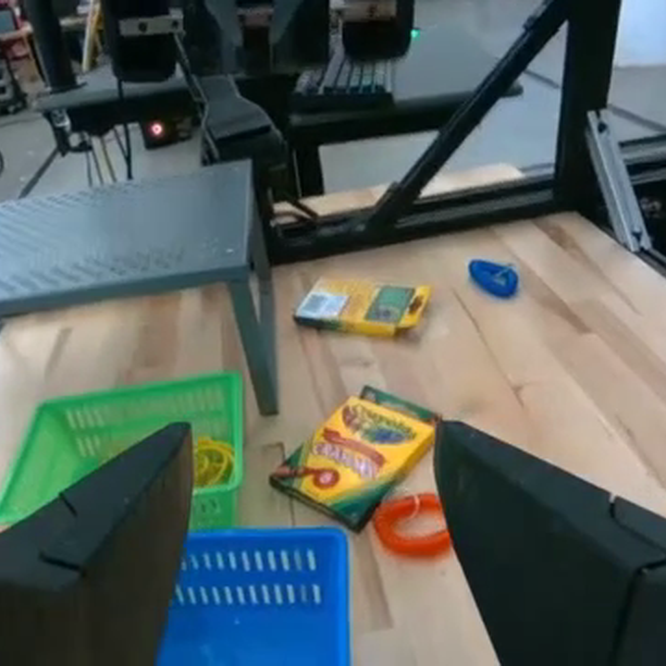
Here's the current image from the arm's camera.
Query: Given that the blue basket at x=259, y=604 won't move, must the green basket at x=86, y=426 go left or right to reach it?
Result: Right.
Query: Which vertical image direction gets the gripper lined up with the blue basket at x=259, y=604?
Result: Down.
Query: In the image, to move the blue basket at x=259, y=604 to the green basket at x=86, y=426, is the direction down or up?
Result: Up.
